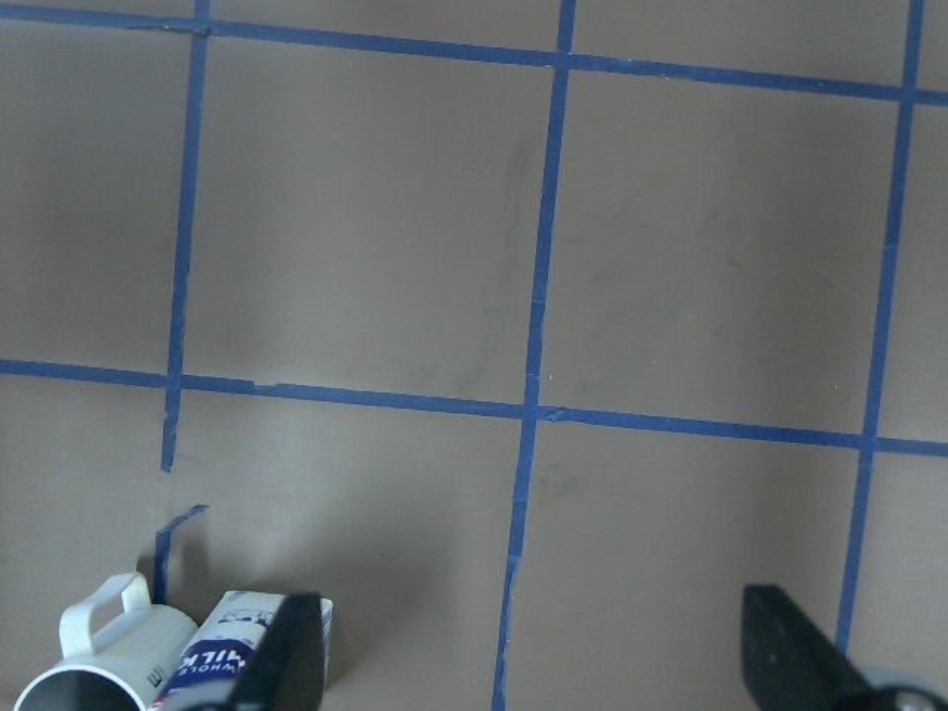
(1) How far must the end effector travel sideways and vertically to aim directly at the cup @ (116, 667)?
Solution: 8.7 inches to the left, 5.8 inches down
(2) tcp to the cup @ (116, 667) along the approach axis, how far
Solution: 8.7 inches
